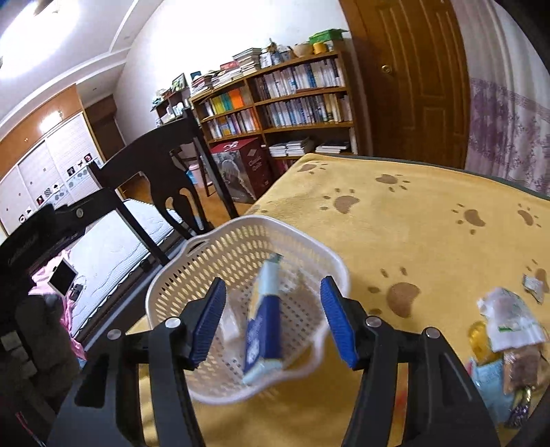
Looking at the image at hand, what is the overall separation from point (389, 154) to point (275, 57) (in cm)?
115.4

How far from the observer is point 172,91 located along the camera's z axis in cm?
215.3

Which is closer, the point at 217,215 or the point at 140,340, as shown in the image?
the point at 140,340

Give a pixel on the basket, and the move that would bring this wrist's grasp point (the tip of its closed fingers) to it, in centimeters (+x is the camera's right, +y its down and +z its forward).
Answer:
(193, 275), offset (-9.3, 2.0, 9.8)

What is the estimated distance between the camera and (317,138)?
165.0cm

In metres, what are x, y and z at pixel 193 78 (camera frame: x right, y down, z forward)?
(-0.856, -1.602, 1.752)

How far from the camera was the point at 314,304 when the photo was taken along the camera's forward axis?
0.199 m

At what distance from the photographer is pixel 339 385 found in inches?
5.70

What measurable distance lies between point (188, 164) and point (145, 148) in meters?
2.604

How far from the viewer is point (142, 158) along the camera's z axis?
0.543 m

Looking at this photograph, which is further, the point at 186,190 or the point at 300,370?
the point at 186,190

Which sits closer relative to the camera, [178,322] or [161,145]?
[178,322]

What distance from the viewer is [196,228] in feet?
2.370

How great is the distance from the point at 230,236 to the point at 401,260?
0.210 metres

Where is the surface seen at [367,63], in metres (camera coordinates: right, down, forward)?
(0.664, -1.139, 1.039)

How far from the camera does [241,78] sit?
55.49 inches

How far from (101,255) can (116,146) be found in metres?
4.156

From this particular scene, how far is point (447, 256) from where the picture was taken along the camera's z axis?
19.8 centimetres
